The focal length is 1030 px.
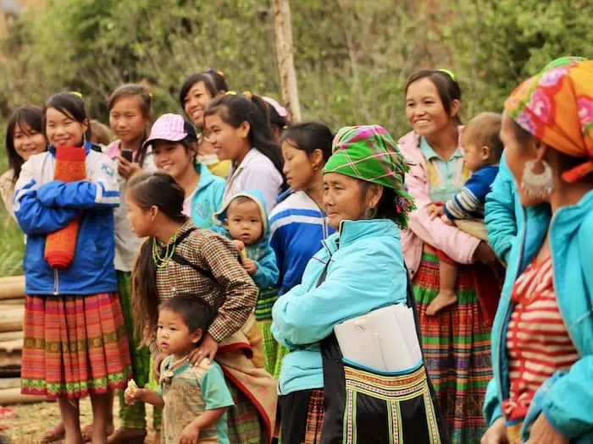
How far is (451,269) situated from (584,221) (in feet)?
9.37

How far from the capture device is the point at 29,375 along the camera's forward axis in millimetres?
6129

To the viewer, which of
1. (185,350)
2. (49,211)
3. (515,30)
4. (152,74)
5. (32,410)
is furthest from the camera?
(152,74)

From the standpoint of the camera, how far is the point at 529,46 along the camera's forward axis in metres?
12.7

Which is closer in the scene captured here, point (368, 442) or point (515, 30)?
point (368, 442)

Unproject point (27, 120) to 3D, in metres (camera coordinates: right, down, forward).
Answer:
(-1.78, -0.67, 6.81)

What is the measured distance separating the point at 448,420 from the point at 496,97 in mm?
7933

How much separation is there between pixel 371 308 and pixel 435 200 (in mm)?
1841

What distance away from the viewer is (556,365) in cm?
264

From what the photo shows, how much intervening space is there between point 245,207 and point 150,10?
36.4 feet

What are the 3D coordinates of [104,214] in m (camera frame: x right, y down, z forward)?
(-1.16, -0.05, 6.21)

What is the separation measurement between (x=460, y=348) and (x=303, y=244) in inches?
39.0

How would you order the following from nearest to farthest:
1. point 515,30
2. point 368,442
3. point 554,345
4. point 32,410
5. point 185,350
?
point 554,345 < point 368,442 < point 185,350 < point 32,410 < point 515,30

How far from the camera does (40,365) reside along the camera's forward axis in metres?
6.12

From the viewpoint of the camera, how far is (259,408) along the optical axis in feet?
16.5

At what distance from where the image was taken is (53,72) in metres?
17.0

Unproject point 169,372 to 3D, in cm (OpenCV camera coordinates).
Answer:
(-59, 71, 482)

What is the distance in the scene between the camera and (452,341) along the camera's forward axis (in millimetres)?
5477

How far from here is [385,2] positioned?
585 inches

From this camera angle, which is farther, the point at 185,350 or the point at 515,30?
the point at 515,30

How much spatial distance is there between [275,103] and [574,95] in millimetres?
4811

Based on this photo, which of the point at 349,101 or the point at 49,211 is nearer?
the point at 49,211

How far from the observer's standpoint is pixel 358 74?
1399 centimetres
